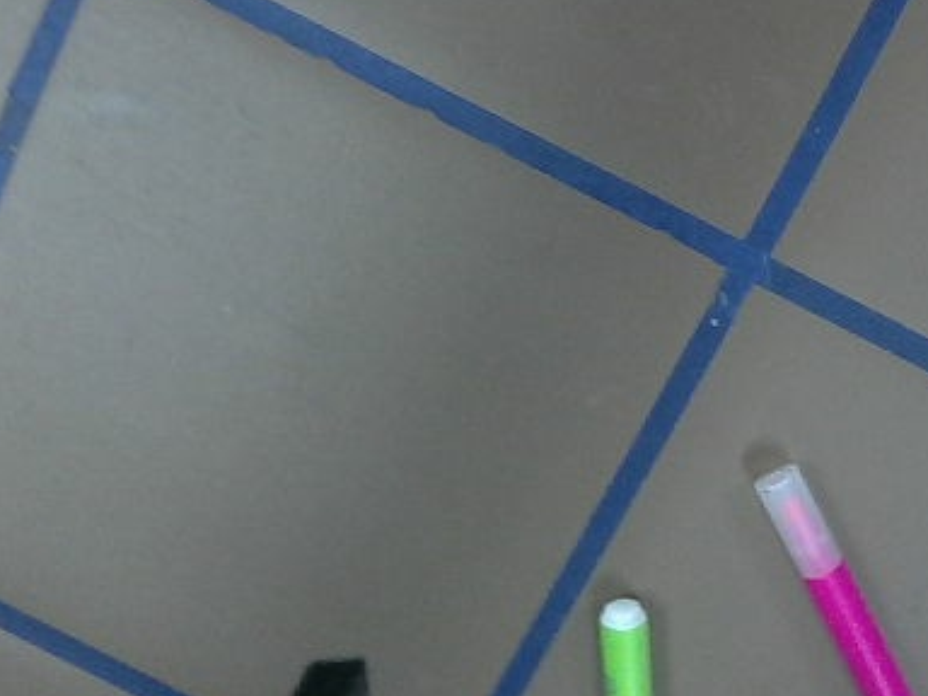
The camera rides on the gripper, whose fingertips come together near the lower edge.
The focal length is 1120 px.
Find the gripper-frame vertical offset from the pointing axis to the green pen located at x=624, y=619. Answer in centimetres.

8.2 centimetres down

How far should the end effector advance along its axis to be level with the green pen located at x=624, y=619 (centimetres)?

21.0 centimetres

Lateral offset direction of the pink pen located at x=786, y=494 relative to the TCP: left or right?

Right

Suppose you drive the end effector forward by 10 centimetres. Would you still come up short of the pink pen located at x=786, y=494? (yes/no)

Yes

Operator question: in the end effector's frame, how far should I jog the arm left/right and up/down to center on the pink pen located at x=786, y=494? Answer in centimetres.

4.2 centimetres right and 3.7 centimetres down

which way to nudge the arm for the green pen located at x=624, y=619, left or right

Left

